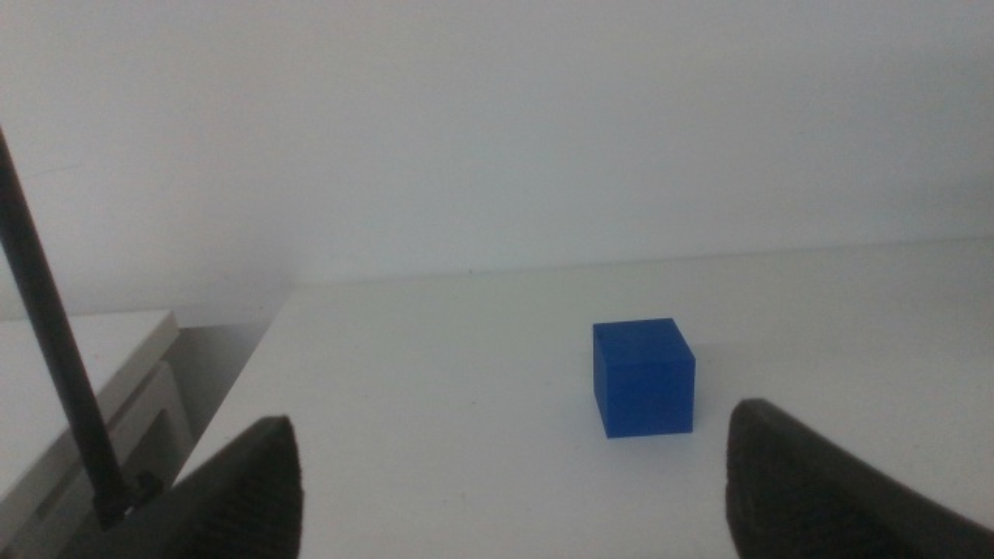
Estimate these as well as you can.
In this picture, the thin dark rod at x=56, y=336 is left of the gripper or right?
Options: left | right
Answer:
left
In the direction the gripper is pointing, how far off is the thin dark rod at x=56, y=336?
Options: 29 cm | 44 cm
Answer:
29 cm
